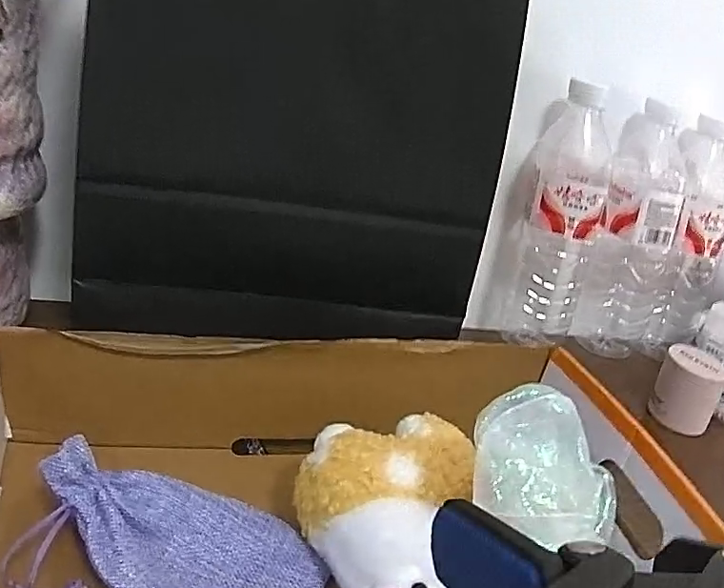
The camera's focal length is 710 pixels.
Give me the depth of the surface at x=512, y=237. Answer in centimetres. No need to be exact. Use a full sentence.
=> The range from the camera to the surface at x=512, y=237 is 60 centimetres.
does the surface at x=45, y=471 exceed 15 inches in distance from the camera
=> no
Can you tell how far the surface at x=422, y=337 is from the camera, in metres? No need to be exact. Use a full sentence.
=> The distance between the lens and the surface at x=422, y=337 is 0.47 metres.
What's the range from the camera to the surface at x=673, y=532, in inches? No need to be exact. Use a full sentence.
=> The surface at x=673, y=532 is at a depth of 12 inches.
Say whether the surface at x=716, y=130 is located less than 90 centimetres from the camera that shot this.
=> yes
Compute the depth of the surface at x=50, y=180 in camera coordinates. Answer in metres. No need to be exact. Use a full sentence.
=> The depth of the surface at x=50, y=180 is 0.50 metres.
